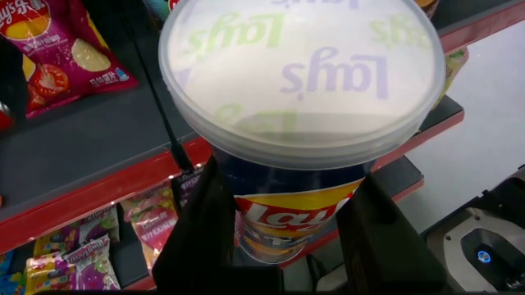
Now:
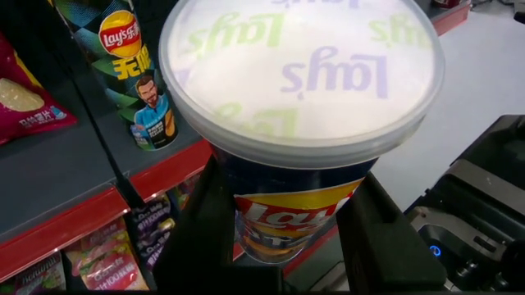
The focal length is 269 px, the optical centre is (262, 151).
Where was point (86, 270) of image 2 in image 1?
[135, 218]
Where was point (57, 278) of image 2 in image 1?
[112, 220]
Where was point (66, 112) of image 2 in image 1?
[129, 75]
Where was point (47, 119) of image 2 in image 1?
[112, 80]
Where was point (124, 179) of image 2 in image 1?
[177, 144]
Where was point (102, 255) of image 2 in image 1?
[149, 207]
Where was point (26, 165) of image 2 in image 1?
[94, 121]
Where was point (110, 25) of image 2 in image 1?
out of view
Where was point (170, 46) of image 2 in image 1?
on the gripper
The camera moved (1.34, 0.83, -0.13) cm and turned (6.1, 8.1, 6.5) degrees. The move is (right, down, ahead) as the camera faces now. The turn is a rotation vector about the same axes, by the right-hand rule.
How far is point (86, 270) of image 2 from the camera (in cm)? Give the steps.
Same point in image 1: (135, 218)
Lens distortion: small
Corrected for the turn = (135, 218) rotated by (-6.1, -8.1, -6.5) degrees = (90, 275)
Parallax in y = 275 - 270 = 5 px, too small to triangulate
Estimated depth ~ 62.2 cm
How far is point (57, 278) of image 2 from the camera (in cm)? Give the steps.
Same point in image 1: (112, 220)
Lens distortion: small
Corrected for the turn = (112, 220) rotated by (-6.1, -8.1, -6.5) degrees = (62, 281)
Parallax in x = 62 - 57 = 5 px, too small to triangulate
Estimated depth ~ 63.8 cm
